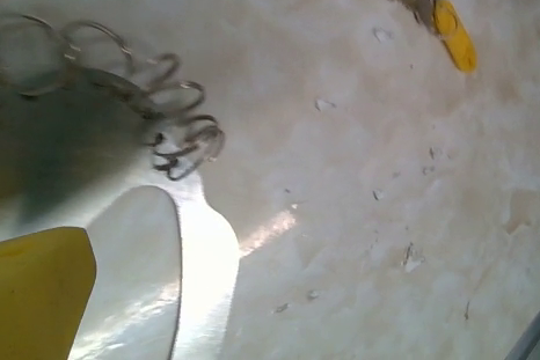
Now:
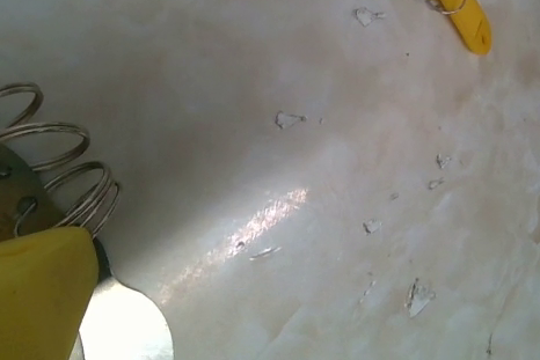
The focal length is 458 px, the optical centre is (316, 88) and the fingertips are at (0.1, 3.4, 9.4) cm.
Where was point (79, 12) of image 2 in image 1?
[197, 13]
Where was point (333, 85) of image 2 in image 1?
[356, 83]
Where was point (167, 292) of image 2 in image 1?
[237, 217]
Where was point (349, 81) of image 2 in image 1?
[367, 82]
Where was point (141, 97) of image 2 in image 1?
[232, 75]
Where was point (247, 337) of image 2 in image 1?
[288, 261]
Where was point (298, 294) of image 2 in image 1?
[324, 237]
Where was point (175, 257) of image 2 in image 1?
[244, 193]
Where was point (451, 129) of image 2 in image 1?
[442, 128]
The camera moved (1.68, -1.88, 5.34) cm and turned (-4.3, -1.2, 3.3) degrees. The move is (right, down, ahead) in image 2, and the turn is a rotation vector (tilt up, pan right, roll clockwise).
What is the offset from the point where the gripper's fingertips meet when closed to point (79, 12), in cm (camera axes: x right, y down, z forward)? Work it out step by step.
Same point in image 1: (197, 13)
Lens distortion: small
Without the rotation = (197, 13) rotated by (4.3, 1.2, -3.3) degrees = (200, -15)
Parallax in x = 200 − 79 = 121 px
Pixels from centre = 200 − 316 = -116 px
Depth = (focal length × move right − pixels from centre × move ahead) / parallax = (458 × 1.68 − (-116) × 5.34) / 121 = (769.44 − (-619.44)) / 121 = 1388.88 / 121 = 11.5 cm
Right of the camera = (x − centre x) × depth / focal length = (79 − 316) × 11.5 / 458 = -6.0 cm
Down from the camera = (y − centre y) × depth / focal length = (12 − 88) × 11.5 / 458 = -1.9 cm
From the fingertips = (right, down, depth) − fingertips = (-6.0, -1.9, 11.5) − (0.1, 3.4, 9.4) = (-6.1, -5.3, 2.1) cm
If I closed now, would that point be between the fingertips? no
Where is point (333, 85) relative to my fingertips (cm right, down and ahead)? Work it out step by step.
Same point in image 1: (356, 83)
Lens distortion: small
Without the rotation = (356, 83) rotated by (4.3, 1.2, -3.3) degrees = (365, 46)
Parallax in y = 46 − 85 = -39 px
Pixels from centre = 46 − 88 = -42 px
Depth = (focal length × move down − pixels from centre × move ahead) / parallax = (458 × (-1.88) − (-42) × 5.34) / (-39) = (-861.04 − (-224.28)) / (-39) = -636.76 / (-39) = 16.3 cm
Right of the camera = (x − centre x) × depth / focal length = (333 − 316) × 16.3 / 458 = 0.6 cm
Down from the camera = (y − centre y) × depth / focal length = (85 − 88) × 16.3 / 458 = -0.1 cm
From the fingertips = (right, down, depth) − fingertips = (0.6, -0.1, 16.3) − (0.1, 3.4, 9.4) = (0.5, -3.5, 6.9) cm
If I closed now, would that point be between the fingertips? no
